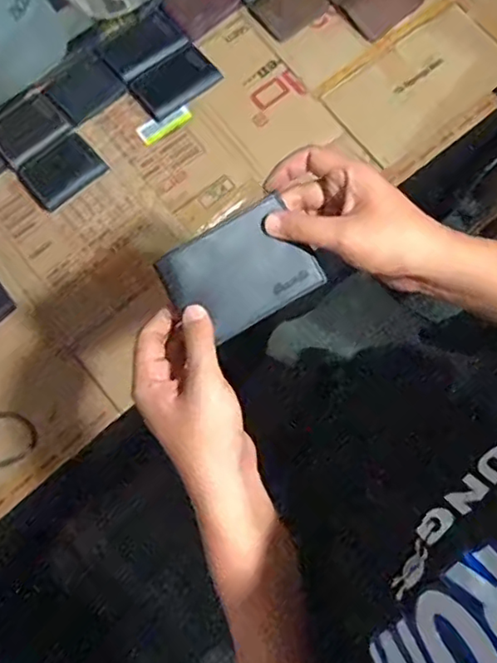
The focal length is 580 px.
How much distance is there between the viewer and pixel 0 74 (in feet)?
2.270

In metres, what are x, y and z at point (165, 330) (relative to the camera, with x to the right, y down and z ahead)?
(-0.066, -0.003, 0.467)

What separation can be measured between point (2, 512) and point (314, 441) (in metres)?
0.593

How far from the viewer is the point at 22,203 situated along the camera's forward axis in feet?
2.965

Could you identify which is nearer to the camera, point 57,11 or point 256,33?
point 57,11

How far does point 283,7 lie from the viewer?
960 mm

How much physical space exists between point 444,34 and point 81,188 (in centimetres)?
67.3

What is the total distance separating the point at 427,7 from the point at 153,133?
525mm

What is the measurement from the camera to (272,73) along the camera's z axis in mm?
948

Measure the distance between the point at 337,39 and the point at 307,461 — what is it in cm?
79.7

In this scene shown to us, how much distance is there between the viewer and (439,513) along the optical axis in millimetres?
306

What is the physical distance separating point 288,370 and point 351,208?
130mm

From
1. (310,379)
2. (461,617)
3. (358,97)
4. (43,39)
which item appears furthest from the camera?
(358,97)

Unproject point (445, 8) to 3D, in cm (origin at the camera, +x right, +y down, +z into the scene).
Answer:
(34.7, -56.7, 97.0)

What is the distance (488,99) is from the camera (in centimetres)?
95.9

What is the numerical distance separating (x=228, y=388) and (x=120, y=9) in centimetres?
54.5

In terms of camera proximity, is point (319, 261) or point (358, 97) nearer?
point (319, 261)

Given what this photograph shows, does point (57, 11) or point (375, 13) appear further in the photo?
point (375, 13)

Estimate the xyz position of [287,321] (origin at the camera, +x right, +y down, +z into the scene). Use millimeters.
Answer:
(31, -10, 458)

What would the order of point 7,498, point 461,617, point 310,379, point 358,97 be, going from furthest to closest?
point 358,97 > point 7,498 > point 310,379 > point 461,617

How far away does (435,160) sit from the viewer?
959 mm

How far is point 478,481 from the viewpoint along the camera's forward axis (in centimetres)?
30.2

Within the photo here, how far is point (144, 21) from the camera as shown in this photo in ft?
3.041
